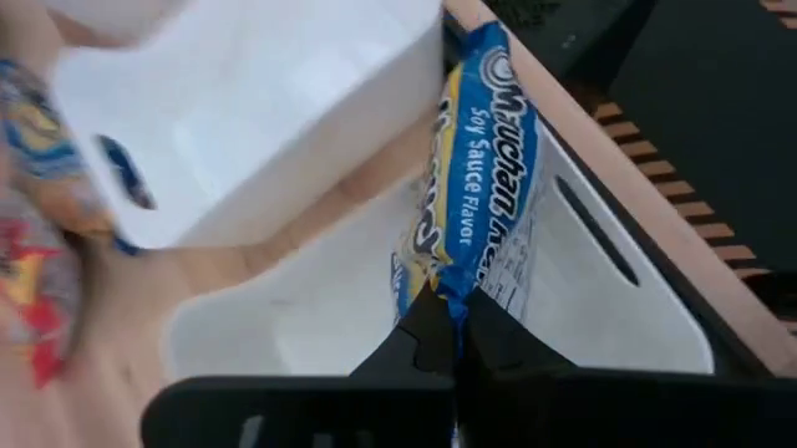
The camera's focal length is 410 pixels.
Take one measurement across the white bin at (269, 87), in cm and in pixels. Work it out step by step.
True size ≈ 19.3 cm
Edge pixels: (69, 127), (417, 116)
Size in the image = sqrt((417 - 69)^2 + (127 - 116)^2) = 348 px
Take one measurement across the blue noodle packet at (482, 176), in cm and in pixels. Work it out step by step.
True size ≈ 3.3 cm
Edge pixels: (426, 169), (539, 185)
Size in the image = sqrt((539 - 426)^2 + (185 - 169)^2) = 114 px
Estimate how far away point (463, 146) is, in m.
0.105
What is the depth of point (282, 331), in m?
0.259
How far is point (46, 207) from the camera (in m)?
0.263
